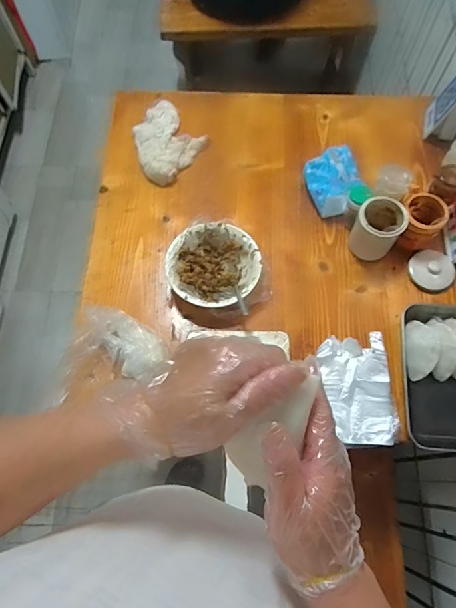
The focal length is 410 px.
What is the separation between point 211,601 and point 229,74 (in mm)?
2450

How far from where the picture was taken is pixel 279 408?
273 millimetres

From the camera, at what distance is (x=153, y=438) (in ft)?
0.877

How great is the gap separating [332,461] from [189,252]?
0.573m

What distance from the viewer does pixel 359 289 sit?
0.784 metres

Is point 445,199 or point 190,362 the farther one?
point 445,199

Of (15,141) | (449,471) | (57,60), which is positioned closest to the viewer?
(449,471)

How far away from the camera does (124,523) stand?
1.052 ft

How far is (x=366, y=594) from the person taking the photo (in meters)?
0.265

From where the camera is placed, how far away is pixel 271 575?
307mm

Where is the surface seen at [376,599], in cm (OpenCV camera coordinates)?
(10.4, 20.7, 26.7)

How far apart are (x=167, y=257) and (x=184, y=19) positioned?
123.6 centimetres

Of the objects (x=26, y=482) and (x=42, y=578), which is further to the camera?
(x=26, y=482)

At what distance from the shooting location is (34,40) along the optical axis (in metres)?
2.005

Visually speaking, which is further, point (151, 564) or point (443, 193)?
point (443, 193)

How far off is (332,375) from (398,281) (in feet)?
0.785

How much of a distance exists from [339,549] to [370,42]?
1.872m

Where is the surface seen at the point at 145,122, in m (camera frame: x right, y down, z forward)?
(-0.181, -0.397, 0.936)

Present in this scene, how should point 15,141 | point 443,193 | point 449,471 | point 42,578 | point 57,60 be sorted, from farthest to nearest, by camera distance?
point 57,60 → point 15,141 → point 449,471 → point 443,193 → point 42,578

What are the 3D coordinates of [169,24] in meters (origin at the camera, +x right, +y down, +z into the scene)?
(-0.208, -0.997, 1.549)

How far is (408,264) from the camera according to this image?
2.610ft

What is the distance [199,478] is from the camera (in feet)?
4.265

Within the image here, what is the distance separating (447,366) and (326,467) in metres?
0.513
